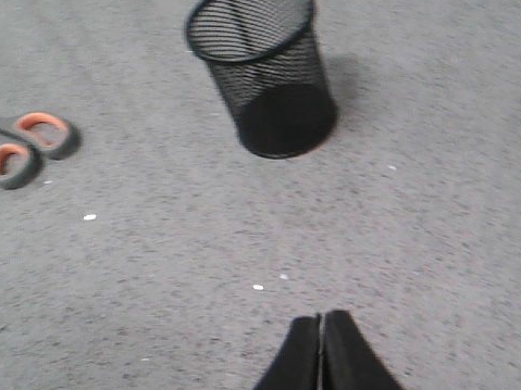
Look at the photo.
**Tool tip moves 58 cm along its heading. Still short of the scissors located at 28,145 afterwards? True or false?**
False.

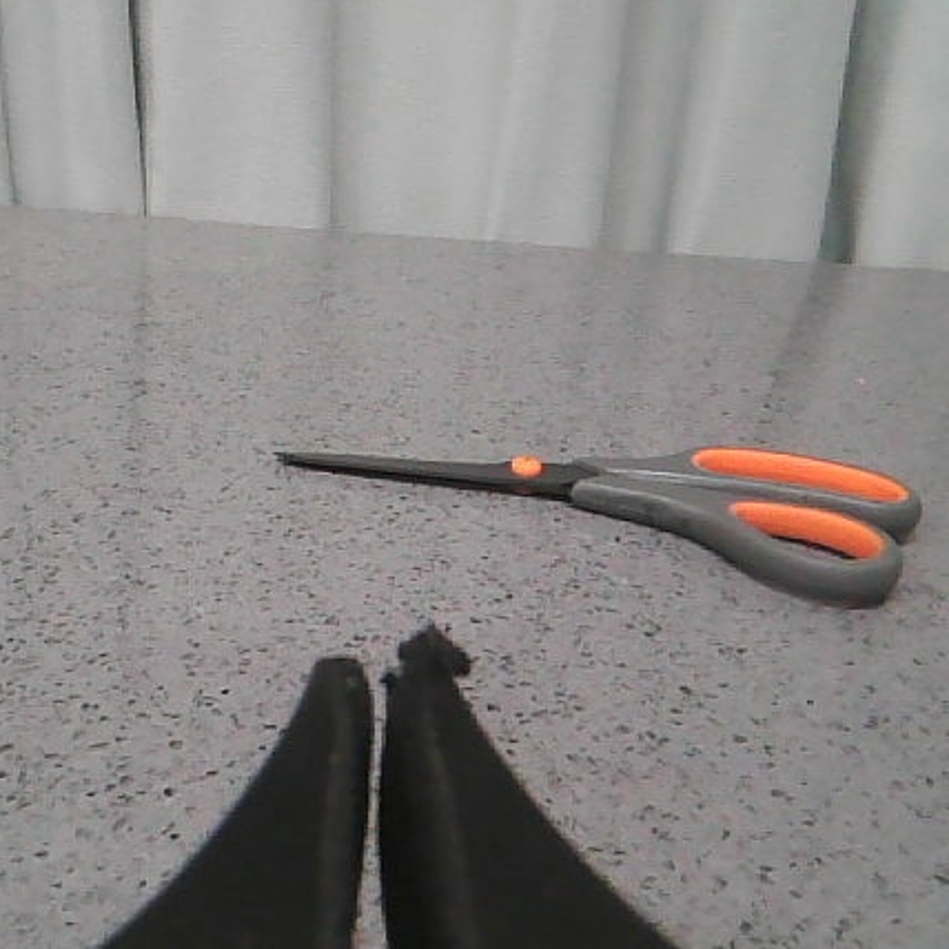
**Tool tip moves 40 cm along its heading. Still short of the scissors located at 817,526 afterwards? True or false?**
False.

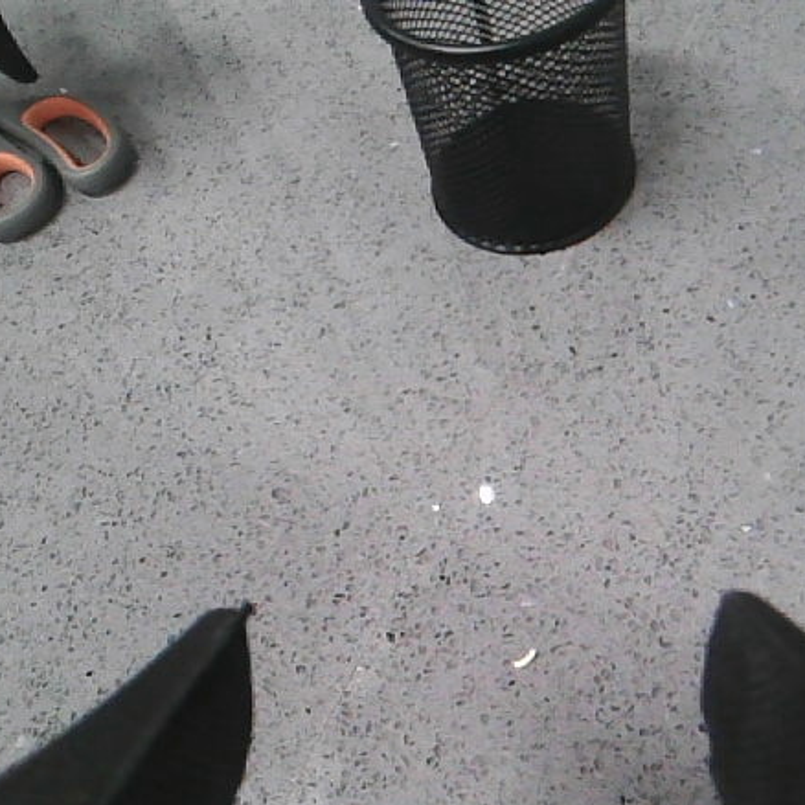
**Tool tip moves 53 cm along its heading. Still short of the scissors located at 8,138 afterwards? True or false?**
False.

